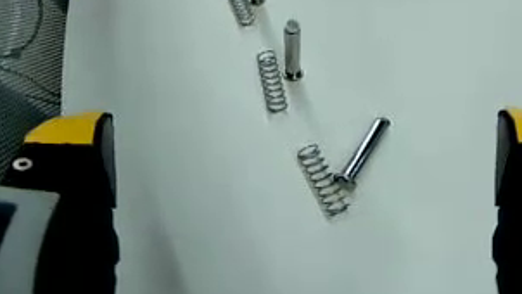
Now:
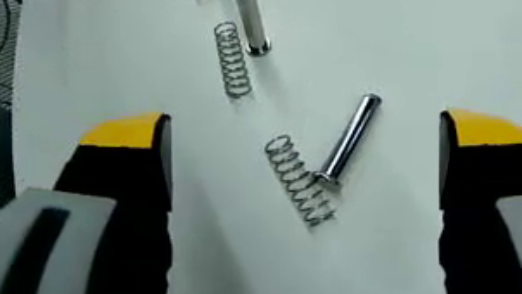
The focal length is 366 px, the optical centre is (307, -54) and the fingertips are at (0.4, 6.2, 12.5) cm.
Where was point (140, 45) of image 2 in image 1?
[188, 63]
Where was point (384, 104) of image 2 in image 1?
[391, 126]
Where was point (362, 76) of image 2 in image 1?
[375, 101]
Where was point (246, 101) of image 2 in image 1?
[281, 115]
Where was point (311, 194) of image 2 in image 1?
[332, 191]
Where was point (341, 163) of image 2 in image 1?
[357, 168]
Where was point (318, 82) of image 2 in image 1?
[341, 104]
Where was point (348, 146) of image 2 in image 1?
[362, 155]
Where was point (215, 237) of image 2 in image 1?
[248, 226]
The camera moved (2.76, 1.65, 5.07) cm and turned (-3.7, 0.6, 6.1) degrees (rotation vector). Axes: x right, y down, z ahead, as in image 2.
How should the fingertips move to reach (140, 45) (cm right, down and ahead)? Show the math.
In image 1: (188, 63)
Lens distortion: too large to triangulate
Depth by eye ≈ 23.4 cm
Right of the camera ≈ -11.8 cm
Down from the camera ≈ 7.1 cm
Offset = (right, down, depth) − fingertips = (-11.8, 7.1, 23.4) − (0.4, 6.2, 12.5) = (-12.2, 0.9, 10.9) cm
Would closing now pinch that exact spot? no
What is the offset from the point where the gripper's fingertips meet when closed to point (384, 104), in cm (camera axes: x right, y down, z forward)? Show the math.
In image 1: (391, 126)
Lens distortion: too large to triangulate
Depth by eye ≈ 19.3 cm
Right of the camera ≈ 4.4 cm
Down from the camera ≈ 9.1 cm
Offset = (right, down, depth) − fingertips = (4.4, 9.1, 19.3) − (0.4, 6.2, 12.5) = (4.0, 2.9, 6.8) cm
Would closing now pinch that exact spot? no
